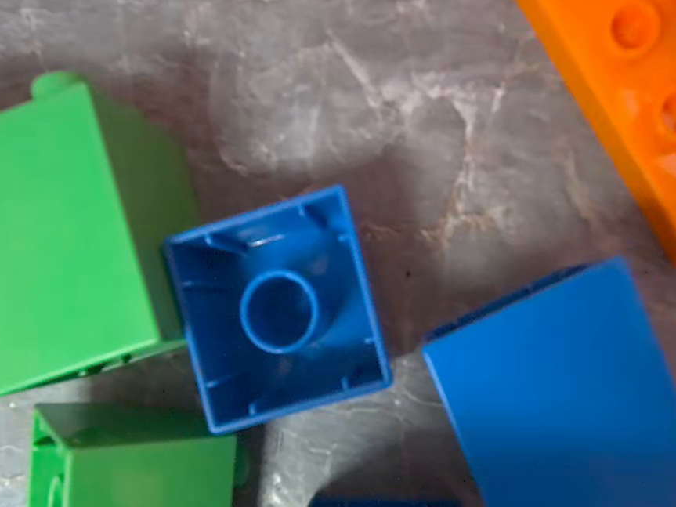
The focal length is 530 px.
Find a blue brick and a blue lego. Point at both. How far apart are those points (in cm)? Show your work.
Blue brick: at (553, 374), depth ≈ 7.7 cm
Blue lego: at (265, 287), depth ≈ 9.0 cm
Gap across the image ≈ 4.7 cm
Depth gap = 9.0 - 7.7 = 1.3 cm
Straight-line distance = √(gap across the image² + depth gap²) = √(4.7² + 1.3²) = 4.9 cm
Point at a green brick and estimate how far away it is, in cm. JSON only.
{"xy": [130, 472], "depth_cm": 8.8}
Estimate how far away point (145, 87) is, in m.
0.110
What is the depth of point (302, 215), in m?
0.089
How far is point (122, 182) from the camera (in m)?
0.081
